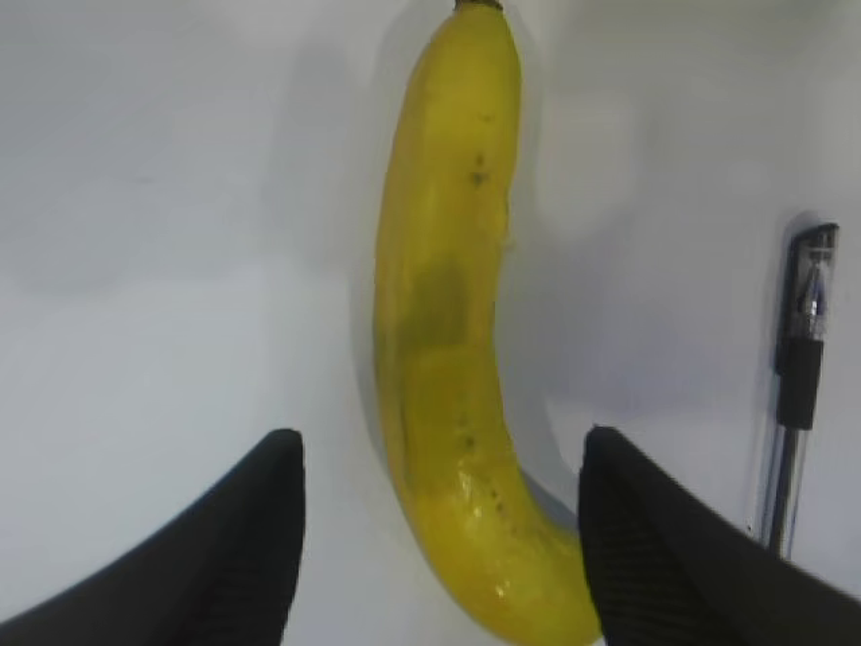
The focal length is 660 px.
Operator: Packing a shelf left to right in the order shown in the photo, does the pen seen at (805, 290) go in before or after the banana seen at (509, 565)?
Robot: After
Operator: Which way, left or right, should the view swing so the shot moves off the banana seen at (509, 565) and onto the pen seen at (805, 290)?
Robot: Right
